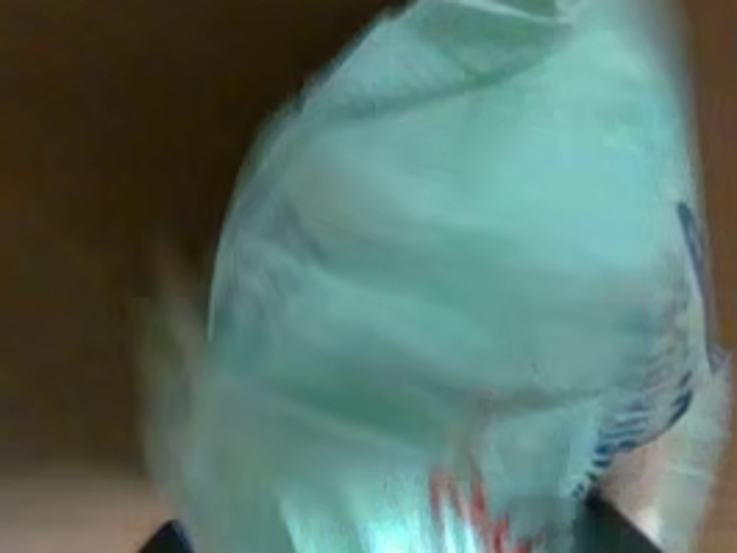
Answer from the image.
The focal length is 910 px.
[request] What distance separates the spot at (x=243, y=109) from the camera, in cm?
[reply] ~9.1 centimetres
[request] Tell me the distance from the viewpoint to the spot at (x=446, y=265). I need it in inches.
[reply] ~3.6 inches
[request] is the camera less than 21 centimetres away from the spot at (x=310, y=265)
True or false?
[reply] true
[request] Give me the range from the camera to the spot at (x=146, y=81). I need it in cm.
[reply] ~8.5 centimetres
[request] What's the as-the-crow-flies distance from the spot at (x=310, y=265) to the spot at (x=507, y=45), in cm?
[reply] ~3.1 centimetres
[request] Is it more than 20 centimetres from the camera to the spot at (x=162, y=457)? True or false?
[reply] false
